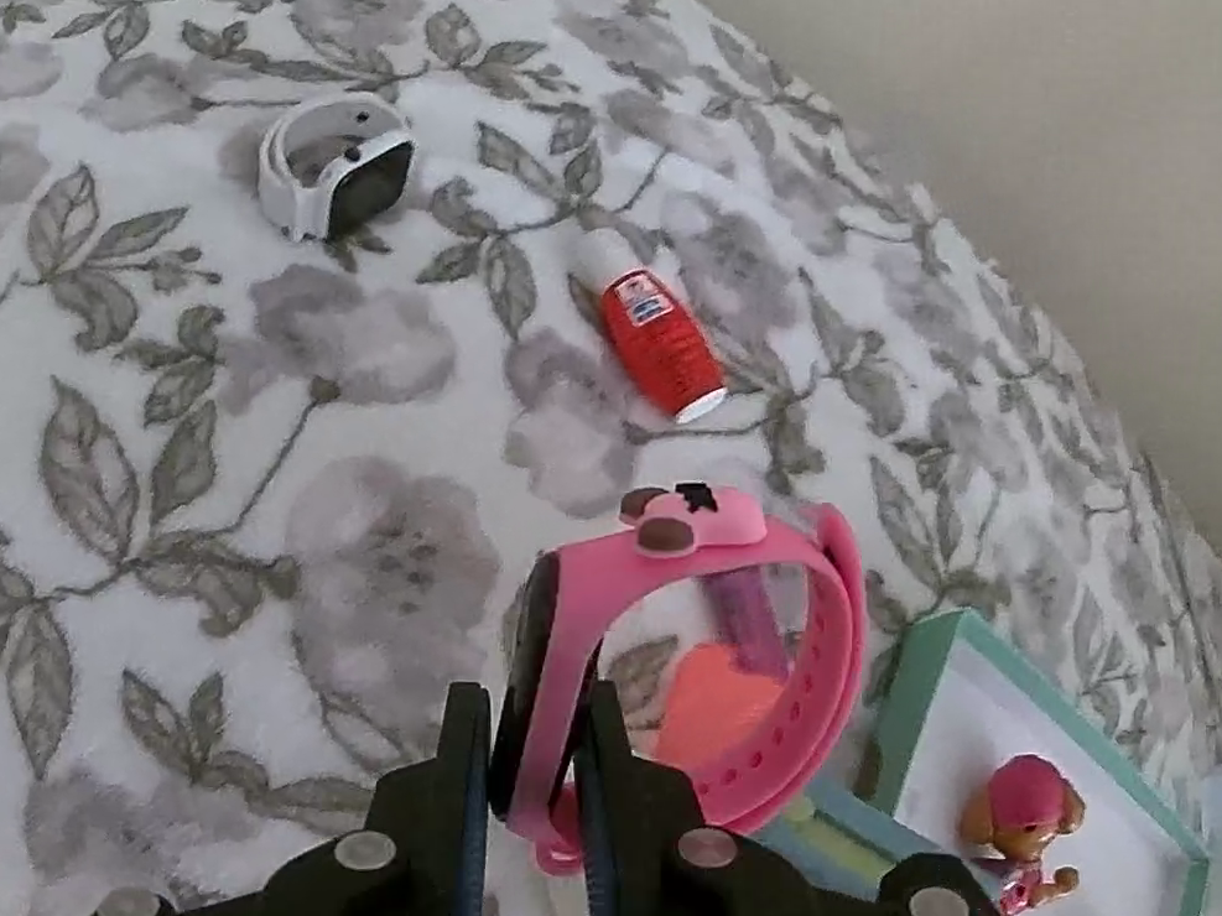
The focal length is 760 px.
**Question:** Measure how far the red-and-white bottle near (659, 344) and the pink watch near (700, 529) are from each other.
**Answer:** ~16.6 centimeters

**Question:** Can I get the width of the red-and-white bottle?
**Answer:** Close to 2.9 centimeters.

**Question:** Tell me the distance from the viewpoint to the pink watch.
**Answer:** Roughly 9.5 centimeters from the viewpoint.

**Question:** Given the floral blanket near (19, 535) and the red-and-white bottle, return the one closer to the camera.
**Answer:** The floral blanket is closest.

**Question:** Give me the depth of the white smartwatch.
**Answer:** It's roughly 22.0 centimeters from the lens.

